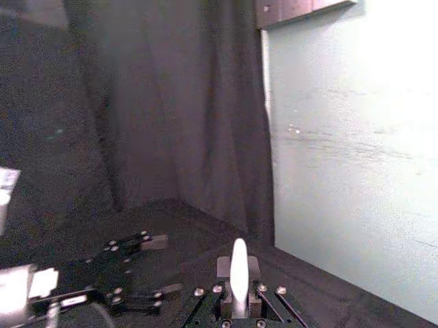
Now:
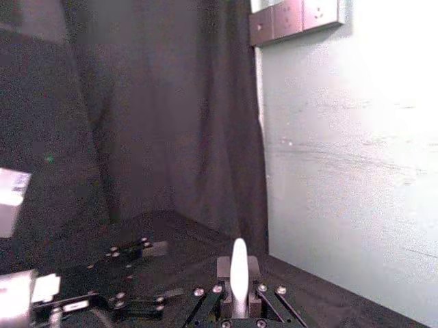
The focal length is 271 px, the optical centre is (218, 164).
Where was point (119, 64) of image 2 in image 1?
[121, 49]
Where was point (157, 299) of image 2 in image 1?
[155, 295]
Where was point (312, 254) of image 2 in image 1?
[319, 244]
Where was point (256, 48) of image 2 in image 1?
[263, 31]
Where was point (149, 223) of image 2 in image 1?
[153, 212]
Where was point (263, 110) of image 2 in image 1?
[270, 96]
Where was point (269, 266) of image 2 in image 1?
[273, 259]
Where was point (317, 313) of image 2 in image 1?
[321, 307]
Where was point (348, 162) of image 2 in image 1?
[358, 151]
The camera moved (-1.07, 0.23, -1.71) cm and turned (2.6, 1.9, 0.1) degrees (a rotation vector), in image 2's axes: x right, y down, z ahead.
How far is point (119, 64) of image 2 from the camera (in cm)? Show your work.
Match in image 1: (121, 49)
Lens distortion: small
With the camera's turn undone = (121, 49) rotated by (-2.6, -1.9, -0.1) degrees = (112, 62)
Shift in x = 112 - 119 = -7 px, too small to triangulate
Depth ≈ 69.1 cm
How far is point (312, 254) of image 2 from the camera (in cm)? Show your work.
Match in image 1: (319, 244)
Lens distortion: small
With the camera's turn undone = (319, 244) rotated by (-2.6, -1.9, -0.1) degrees = (310, 256)
Shift in x = 310 - 312 = -2 px, too small to triangulate
Depth ≈ 83.1 cm
